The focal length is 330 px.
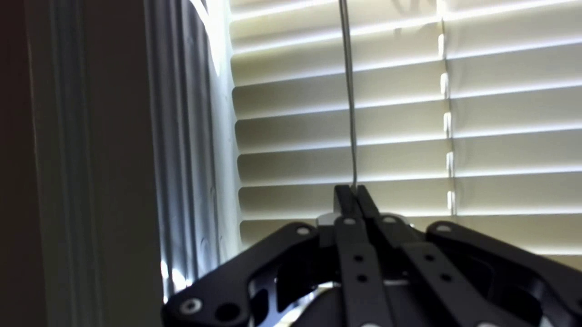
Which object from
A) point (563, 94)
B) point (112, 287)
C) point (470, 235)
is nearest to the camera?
point (470, 235)

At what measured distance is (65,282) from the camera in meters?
0.202

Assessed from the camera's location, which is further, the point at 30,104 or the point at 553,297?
the point at 30,104

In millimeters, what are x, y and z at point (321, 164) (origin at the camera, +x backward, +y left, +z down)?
(-206, -18, 0)

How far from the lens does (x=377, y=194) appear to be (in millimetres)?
199

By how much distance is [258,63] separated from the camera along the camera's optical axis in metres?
0.214

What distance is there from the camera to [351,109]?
199mm

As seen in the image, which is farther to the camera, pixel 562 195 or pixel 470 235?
pixel 562 195

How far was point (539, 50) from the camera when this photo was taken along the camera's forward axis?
0.174m

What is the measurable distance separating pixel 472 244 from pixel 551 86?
4.70 inches

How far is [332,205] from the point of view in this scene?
0.206 m

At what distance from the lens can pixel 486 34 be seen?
7.09 inches

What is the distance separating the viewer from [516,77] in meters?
0.177

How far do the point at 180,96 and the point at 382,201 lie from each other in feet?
0.445

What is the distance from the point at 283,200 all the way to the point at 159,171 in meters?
0.077

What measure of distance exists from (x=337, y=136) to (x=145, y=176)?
11.6 centimetres

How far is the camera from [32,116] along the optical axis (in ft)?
0.718

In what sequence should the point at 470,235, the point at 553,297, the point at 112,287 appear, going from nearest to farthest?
the point at 553,297 → the point at 470,235 → the point at 112,287

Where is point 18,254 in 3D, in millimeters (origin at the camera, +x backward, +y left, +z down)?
(-229, 187, 61)

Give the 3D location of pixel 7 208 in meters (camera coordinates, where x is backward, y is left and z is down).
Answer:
(-0.231, 0.197, 0.030)

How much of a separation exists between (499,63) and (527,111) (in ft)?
0.096

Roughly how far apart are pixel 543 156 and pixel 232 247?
187 millimetres
